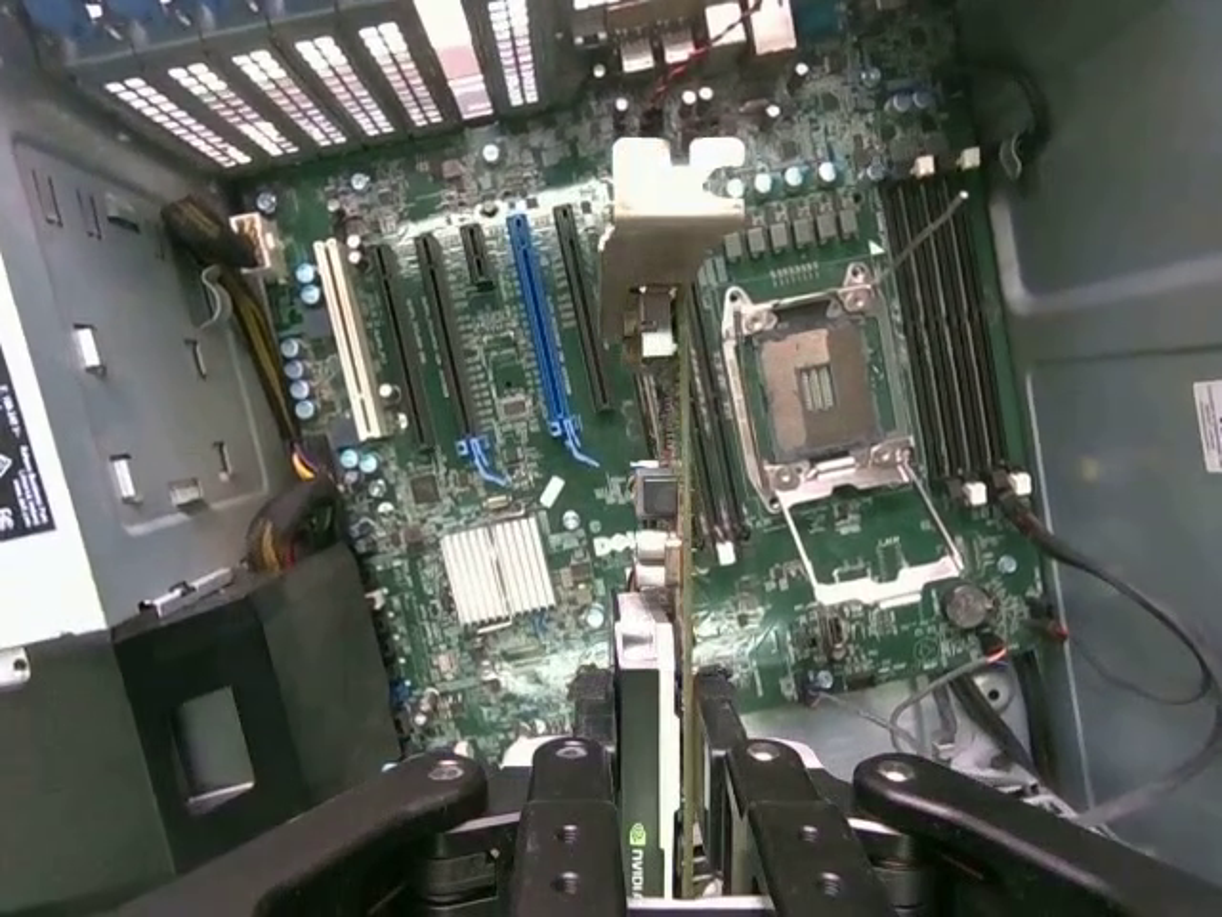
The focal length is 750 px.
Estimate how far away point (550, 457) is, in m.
0.342
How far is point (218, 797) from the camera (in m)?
0.216
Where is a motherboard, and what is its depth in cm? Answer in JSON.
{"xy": [493, 430], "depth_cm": 34.1}
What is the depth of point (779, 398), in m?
0.340
